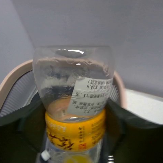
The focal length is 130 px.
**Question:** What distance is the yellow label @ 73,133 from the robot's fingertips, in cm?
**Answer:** It measures 5 cm.

